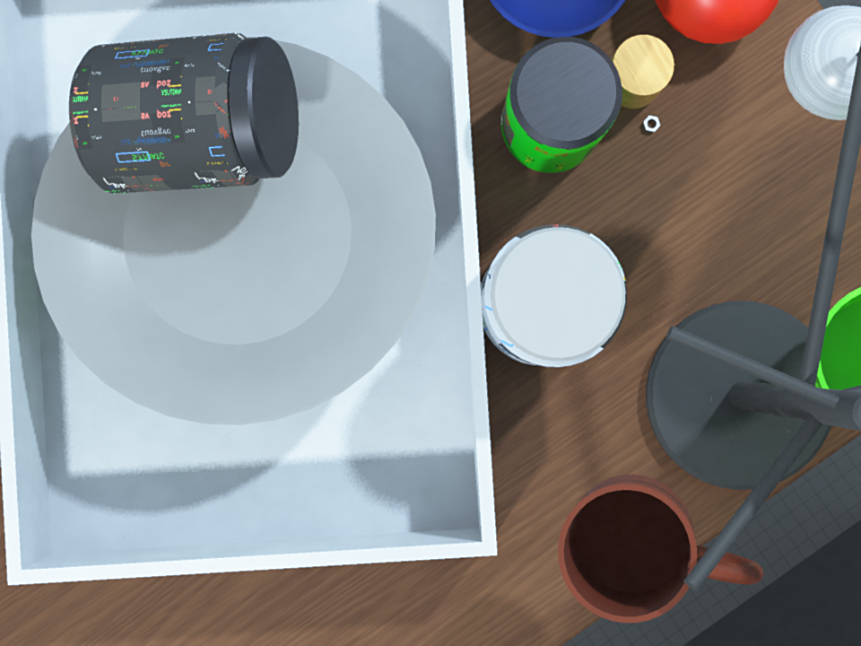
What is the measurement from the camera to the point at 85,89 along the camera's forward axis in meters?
0.835

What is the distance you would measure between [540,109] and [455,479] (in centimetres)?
26.0

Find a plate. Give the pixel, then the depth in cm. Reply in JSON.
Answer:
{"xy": [246, 264], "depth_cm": 91.1}

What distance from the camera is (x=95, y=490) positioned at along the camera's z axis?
964 mm

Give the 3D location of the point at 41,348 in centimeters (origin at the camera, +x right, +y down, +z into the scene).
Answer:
(-25.8, 1.7, 96.7)

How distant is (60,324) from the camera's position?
2.898 ft

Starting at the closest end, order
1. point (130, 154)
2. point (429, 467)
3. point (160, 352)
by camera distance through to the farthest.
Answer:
point (130, 154), point (160, 352), point (429, 467)

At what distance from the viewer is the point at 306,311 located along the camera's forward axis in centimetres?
90.5

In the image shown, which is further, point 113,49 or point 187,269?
point 187,269

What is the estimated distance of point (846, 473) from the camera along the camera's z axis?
191.1cm

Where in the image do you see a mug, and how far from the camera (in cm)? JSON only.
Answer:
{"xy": [636, 550], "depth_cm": 83.3}

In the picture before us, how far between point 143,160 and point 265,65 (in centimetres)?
8.9

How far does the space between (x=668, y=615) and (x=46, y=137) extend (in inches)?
47.60

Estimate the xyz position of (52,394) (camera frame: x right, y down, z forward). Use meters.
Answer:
(-0.251, 0.047, 0.966)

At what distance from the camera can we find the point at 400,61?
0.970m

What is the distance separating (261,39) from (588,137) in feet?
0.649

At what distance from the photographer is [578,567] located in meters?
0.808

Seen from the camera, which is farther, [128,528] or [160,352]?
[128,528]

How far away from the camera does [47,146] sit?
96.9 centimetres
